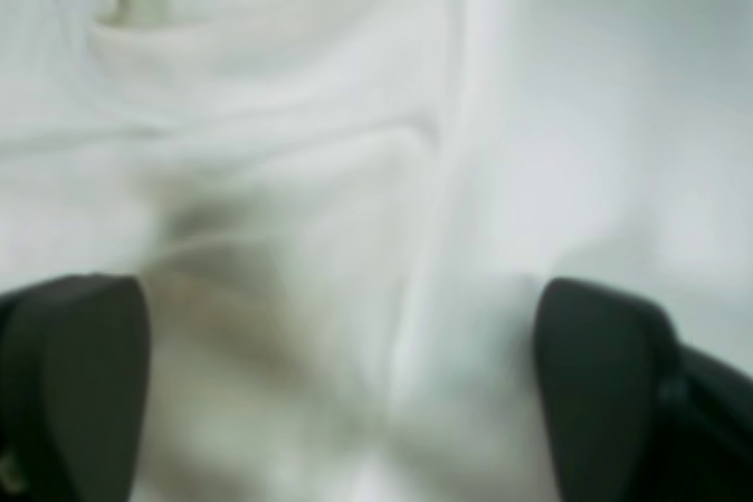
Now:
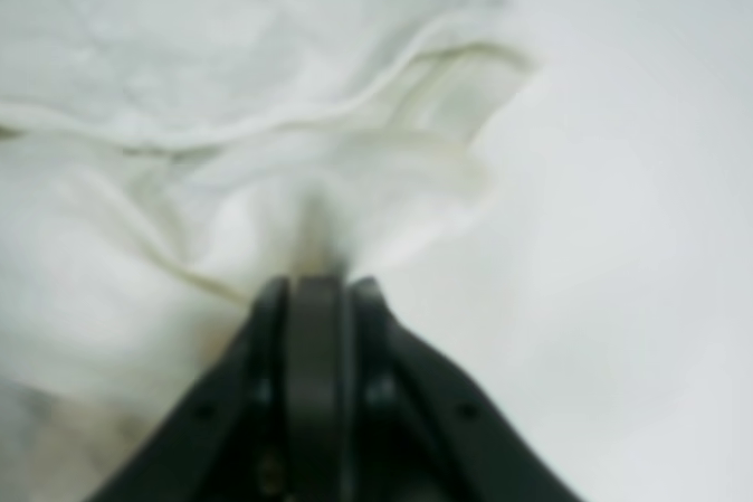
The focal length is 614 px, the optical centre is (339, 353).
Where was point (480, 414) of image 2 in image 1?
on the gripper
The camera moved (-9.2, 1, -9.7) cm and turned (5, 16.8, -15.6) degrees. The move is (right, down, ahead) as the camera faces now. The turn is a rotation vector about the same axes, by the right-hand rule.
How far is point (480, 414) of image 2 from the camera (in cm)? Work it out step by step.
Same point in image 1: it moves with the camera, so can't triangulate
Depth ≈ 8.4 cm
